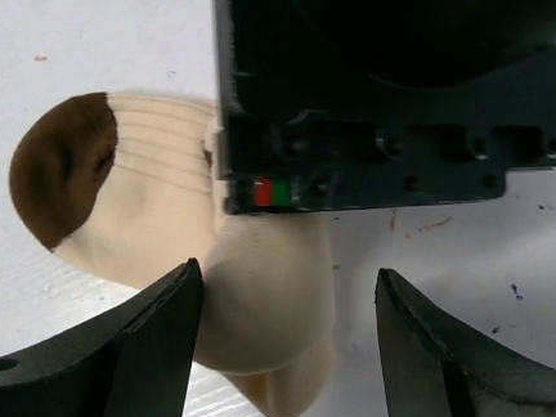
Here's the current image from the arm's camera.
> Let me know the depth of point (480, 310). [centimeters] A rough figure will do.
It's about 18 cm away.
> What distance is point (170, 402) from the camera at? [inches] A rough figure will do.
5 in, roughly.
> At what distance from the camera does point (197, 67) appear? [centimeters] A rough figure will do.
22 cm from the camera.
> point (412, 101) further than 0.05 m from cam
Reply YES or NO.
YES
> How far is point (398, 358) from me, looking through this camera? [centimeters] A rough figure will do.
The depth is 11 cm.
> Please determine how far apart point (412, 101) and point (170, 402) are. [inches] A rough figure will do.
Approximately 3 in.
